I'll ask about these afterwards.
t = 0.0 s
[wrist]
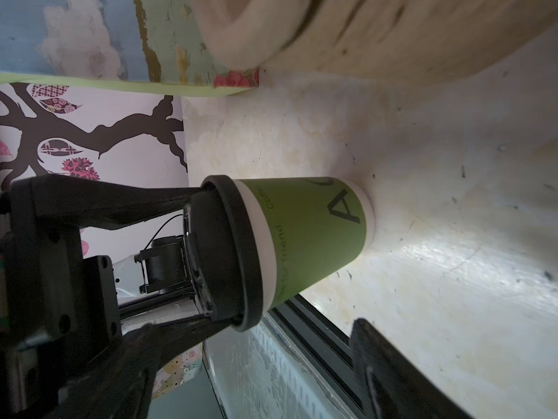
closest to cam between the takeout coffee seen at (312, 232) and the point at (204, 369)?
The takeout coffee seen at (312, 232).
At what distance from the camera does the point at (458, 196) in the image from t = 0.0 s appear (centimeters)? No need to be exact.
14 centimetres.
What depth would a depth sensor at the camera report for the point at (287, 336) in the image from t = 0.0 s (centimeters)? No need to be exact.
31 centimetres.
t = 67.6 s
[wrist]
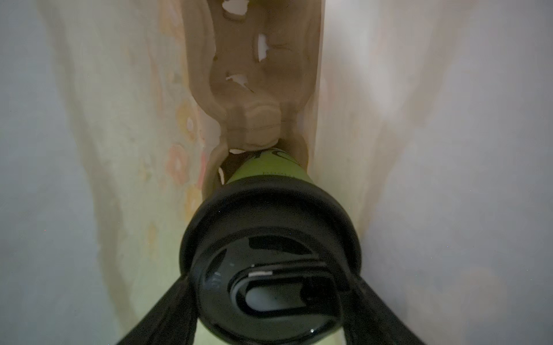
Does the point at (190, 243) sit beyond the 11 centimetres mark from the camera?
No.
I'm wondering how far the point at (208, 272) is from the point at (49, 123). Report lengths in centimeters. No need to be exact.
22 centimetres.
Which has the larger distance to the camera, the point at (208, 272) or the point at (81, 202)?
The point at (81, 202).
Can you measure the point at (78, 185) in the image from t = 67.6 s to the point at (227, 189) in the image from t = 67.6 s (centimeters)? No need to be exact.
21 centimetres.
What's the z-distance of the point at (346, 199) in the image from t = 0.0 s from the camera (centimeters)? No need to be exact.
16 centimetres.
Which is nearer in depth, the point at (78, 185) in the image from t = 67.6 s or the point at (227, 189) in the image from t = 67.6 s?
The point at (227, 189) in the image from t = 67.6 s.
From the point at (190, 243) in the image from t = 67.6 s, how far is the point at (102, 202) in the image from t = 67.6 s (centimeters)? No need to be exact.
18 centimetres.
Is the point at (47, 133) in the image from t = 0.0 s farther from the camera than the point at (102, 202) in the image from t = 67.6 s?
Yes.
